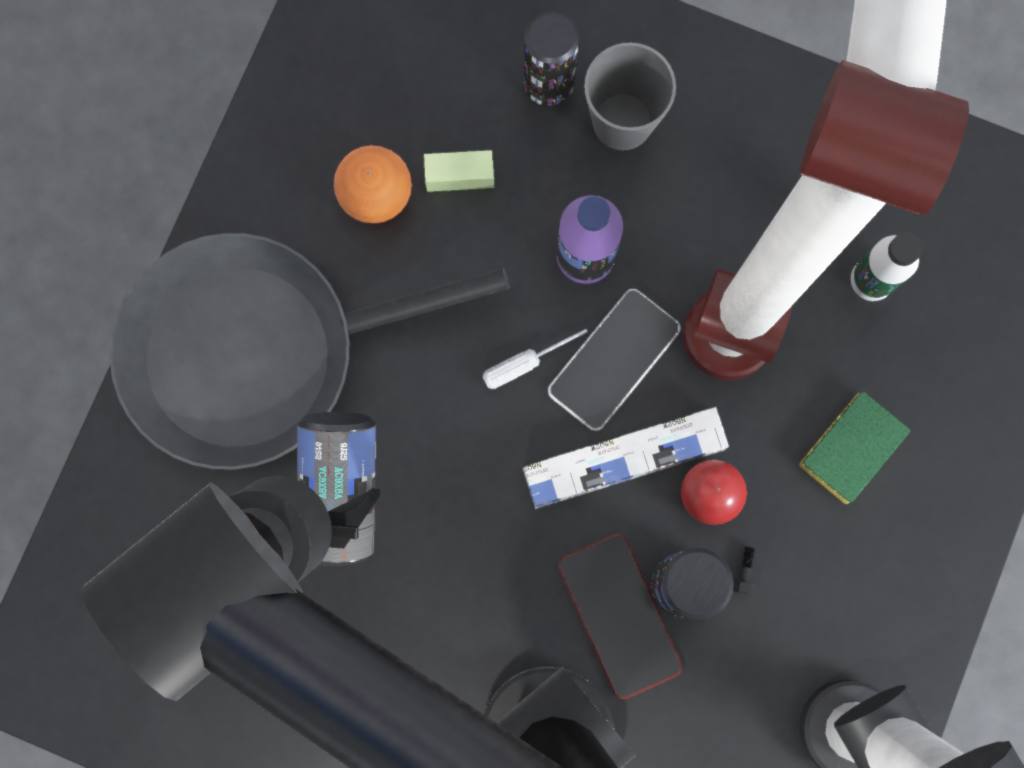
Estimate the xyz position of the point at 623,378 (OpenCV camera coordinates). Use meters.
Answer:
(0.114, -0.006, 1.546)

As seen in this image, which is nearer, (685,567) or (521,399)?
(685,567)

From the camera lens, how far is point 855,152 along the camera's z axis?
0.869m

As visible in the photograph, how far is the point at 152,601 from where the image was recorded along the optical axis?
0.967 m

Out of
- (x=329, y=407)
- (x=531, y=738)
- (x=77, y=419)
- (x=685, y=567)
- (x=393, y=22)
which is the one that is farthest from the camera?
(x=77, y=419)

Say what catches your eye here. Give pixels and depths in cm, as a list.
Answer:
- phone [614,359]: 154.9 cm
- can [550,58]: 146.5 cm

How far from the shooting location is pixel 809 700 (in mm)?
1495

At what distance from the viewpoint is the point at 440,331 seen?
1562 millimetres

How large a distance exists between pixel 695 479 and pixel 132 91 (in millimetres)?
1455

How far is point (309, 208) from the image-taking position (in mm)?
1582

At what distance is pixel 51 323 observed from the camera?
2484 mm

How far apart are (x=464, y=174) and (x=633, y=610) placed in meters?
0.474

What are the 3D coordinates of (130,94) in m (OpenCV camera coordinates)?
(-0.640, -0.486, 2.540)

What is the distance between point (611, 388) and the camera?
60.83 inches

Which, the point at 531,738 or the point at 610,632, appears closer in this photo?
the point at 531,738

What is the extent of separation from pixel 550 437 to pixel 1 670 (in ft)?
1.960

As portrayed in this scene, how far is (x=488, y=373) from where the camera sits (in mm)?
1537

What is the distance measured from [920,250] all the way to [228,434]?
0.707 m
